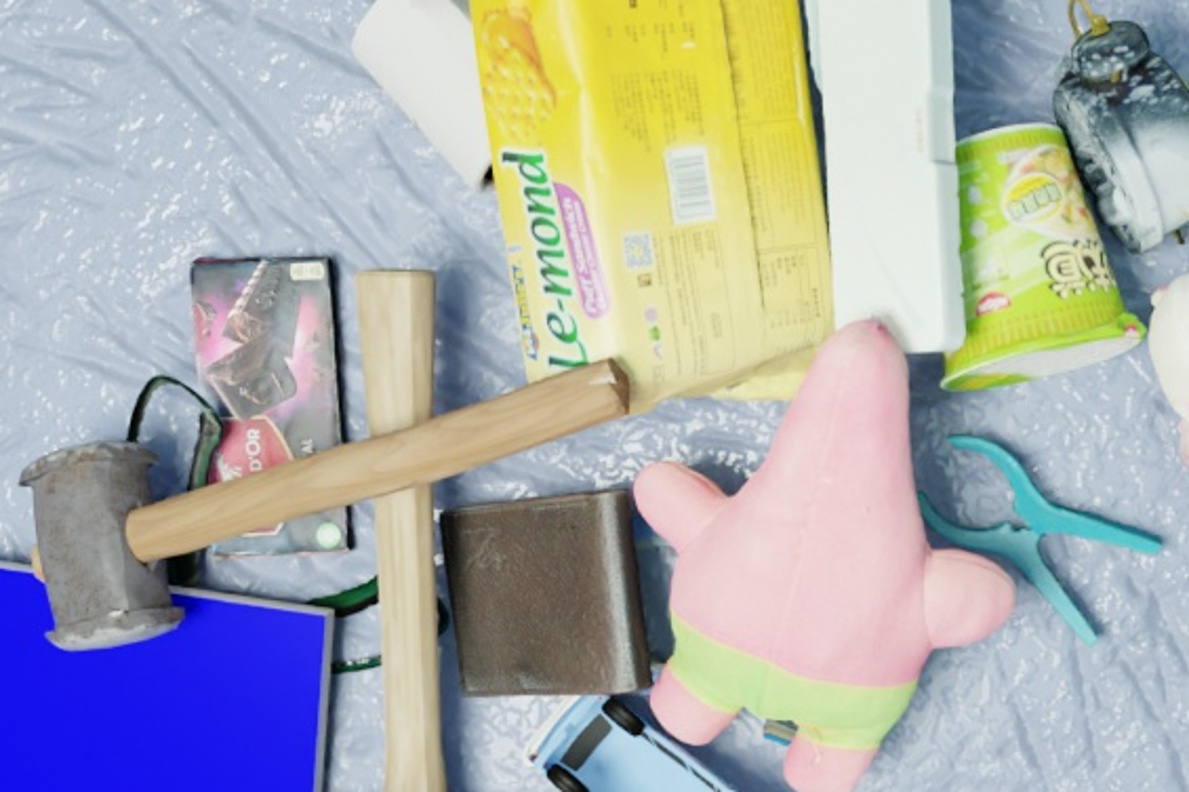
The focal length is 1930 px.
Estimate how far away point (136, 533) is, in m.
0.864
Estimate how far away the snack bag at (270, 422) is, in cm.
98.5
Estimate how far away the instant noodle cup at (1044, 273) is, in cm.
91.8
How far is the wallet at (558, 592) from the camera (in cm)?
95.3
